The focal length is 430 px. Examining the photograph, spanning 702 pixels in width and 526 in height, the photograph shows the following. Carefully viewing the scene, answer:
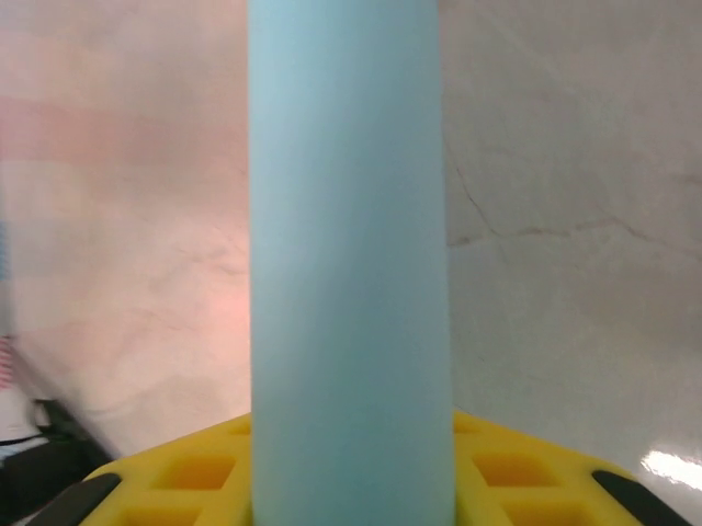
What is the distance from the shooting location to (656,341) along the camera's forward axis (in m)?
0.12

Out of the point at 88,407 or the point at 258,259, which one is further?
the point at 88,407

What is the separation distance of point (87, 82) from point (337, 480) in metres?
0.40

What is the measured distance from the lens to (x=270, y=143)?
0.176 feet

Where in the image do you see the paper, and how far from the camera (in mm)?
[349,252], 49 mm

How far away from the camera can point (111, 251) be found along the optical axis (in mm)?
349

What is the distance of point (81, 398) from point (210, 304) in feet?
0.95

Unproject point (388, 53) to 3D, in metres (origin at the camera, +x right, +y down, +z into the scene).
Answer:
(0.005, -0.025, 0.051)

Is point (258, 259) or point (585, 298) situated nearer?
point (258, 259)

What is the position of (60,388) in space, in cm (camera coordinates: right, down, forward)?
(-32.7, 14.2, 49.0)

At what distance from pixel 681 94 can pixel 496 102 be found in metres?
0.05

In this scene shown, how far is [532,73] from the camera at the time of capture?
0.425 feet

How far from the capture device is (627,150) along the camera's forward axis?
11.6cm

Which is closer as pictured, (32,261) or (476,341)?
(476,341)

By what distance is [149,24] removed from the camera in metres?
0.27

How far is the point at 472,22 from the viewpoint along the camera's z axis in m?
0.14

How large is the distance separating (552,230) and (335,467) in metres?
0.11

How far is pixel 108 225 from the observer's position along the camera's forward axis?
1.141 feet
